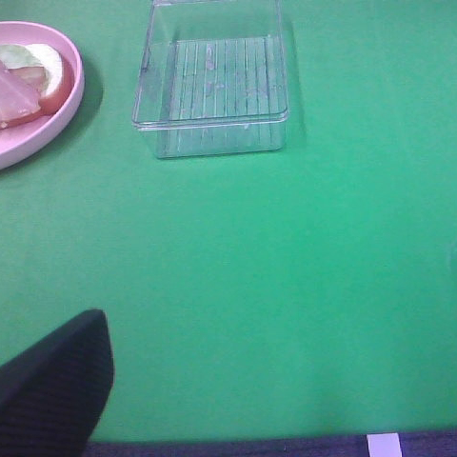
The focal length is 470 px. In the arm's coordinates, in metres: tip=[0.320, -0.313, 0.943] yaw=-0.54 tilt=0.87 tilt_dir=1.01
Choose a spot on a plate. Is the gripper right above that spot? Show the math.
Plate: pixel (8, 147)
Spot straight below the gripper: (269, 423)
Error right in the picture ≈ -0.241 m
Error up in the picture ≈ 0.239 m
Picture right, in the arm's axes = (cos(yaw), sin(yaw)) = (cos(-0.54), sin(-0.54)) = (0.858, -0.514)
Picture up, in the arm's axes = (-sin(yaw), cos(yaw)) = (0.514, 0.858)
Move = error right · picture right + error up · picture up = -0.241 · (0.858, -0.514) + 0.239 · (0.514, 0.858) = (-0.084, 0.329) m
Goal = tip + move = (0.320, -0.313) + (-0.084, 0.329) = (0.236, 0.016) m
Length of the move = √((-0.084)² + 0.329²) = 0.340 m
Lined up (within 0.02 m)? 0.340 ≥ 0.02, so no
